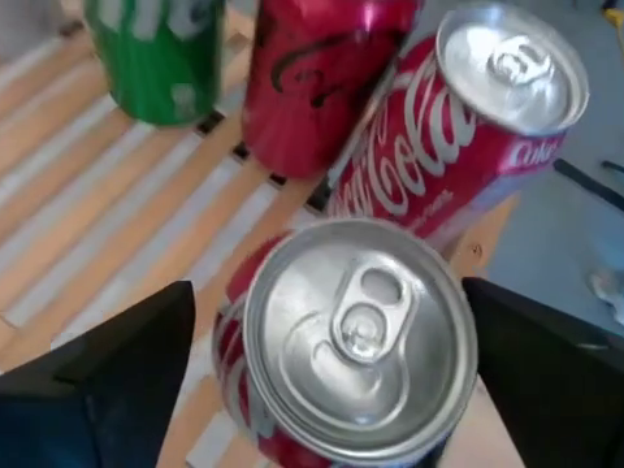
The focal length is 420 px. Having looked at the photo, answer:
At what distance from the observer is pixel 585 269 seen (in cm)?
152.4

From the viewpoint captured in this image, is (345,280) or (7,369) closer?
(345,280)

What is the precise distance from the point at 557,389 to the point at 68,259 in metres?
0.206

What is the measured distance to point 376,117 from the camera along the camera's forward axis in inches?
6.62

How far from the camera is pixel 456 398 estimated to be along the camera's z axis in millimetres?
88

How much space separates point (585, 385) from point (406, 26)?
0.437ft

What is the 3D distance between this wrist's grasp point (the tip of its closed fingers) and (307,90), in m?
0.102

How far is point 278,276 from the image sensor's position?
0.093 meters

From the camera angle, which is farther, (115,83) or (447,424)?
(115,83)

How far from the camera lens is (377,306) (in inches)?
3.60

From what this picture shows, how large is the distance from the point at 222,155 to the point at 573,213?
171.0cm

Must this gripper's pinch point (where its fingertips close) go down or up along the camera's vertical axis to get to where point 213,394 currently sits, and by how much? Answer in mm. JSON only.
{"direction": "down", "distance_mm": 56}

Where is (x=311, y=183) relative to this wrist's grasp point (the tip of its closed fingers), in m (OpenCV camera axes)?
(-0.005, -0.047, 0.137)

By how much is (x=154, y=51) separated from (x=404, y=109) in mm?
118

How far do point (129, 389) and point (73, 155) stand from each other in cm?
19.4

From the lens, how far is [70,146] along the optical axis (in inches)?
8.83

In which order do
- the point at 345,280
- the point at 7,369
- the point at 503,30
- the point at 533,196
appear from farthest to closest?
1. the point at 533,196
2. the point at 7,369
3. the point at 503,30
4. the point at 345,280

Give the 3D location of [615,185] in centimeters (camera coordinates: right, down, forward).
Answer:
(119.2, -19.2, 172.9)

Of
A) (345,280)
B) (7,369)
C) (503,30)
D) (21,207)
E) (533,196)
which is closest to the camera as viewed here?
(345,280)

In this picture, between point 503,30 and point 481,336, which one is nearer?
point 481,336

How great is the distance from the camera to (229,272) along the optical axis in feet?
0.712

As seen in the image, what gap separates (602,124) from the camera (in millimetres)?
1898

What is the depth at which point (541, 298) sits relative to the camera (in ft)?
4.695

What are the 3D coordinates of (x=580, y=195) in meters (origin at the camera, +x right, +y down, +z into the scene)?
(1.017, -0.146, 1.664)

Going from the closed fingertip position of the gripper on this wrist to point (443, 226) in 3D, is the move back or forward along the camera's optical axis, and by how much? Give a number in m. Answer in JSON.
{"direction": "forward", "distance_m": 0.071}

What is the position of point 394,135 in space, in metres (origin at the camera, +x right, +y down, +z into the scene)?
(0.029, -0.035, 0.155)

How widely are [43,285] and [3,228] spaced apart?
0.121 feet
